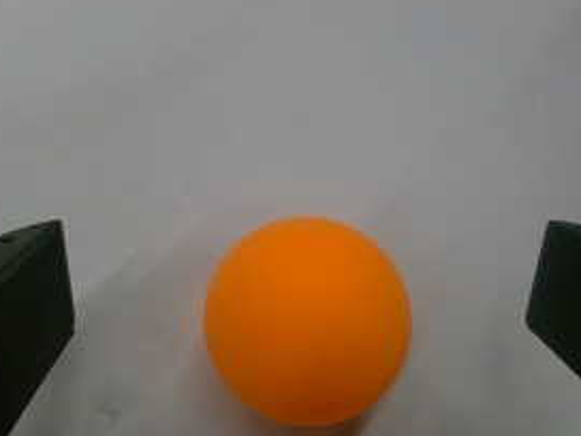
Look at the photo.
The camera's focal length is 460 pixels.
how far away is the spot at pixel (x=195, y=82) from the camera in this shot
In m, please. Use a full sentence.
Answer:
By my estimate, the spot at pixel (x=195, y=82) is 0.144 m from the camera.
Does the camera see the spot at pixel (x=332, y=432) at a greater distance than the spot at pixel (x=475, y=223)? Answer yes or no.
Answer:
No.
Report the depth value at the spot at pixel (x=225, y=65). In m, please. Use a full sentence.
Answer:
The camera sees the spot at pixel (x=225, y=65) at a depth of 0.150 m.
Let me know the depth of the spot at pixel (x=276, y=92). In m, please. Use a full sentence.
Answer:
The spot at pixel (x=276, y=92) lies at roughly 0.149 m from the camera.
